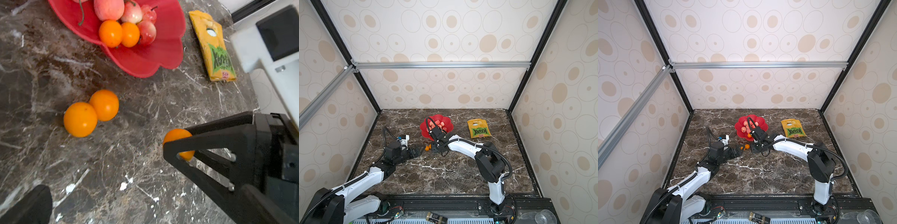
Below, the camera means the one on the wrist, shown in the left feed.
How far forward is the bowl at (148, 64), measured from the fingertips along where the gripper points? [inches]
Around 7.2 in forward.

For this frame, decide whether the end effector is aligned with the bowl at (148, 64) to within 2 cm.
Yep.

